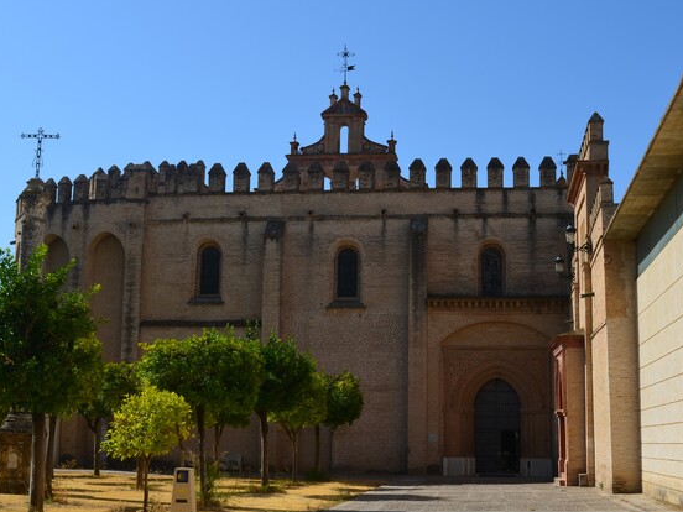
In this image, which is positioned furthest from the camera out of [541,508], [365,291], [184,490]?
[365,291]

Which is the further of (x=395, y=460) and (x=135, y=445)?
(x=395, y=460)

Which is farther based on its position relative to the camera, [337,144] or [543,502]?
[337,144]

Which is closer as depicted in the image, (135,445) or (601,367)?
(135,445)

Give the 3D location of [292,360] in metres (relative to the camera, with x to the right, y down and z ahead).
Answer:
(-1.30, 2.78, 26.86)

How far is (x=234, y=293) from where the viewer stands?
36467 mm

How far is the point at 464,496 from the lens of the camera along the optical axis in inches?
891

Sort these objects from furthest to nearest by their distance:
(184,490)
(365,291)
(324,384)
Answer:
(365,291), (324,384), (184,490)

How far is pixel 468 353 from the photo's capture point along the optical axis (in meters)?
34.5

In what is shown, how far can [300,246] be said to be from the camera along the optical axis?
36.1 m

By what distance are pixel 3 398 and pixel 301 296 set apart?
68.9 ft

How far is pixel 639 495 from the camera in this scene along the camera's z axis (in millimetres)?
21655

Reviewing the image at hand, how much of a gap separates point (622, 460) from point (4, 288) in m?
13.8

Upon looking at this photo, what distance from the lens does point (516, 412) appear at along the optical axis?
34531 millimetres

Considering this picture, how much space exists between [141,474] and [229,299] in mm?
10955

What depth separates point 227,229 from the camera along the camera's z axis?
36851mm

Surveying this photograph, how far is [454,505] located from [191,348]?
6.13 metres

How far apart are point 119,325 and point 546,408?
15567mm

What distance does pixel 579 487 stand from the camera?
25806 millimetres

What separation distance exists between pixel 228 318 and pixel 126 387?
6.64 m

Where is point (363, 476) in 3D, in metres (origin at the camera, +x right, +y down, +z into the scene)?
(0.71, 7.19, 32.84)

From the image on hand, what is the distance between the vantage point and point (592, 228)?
2560 centimetres

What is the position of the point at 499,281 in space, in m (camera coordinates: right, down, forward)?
(5.51, 0.89, 35.14)
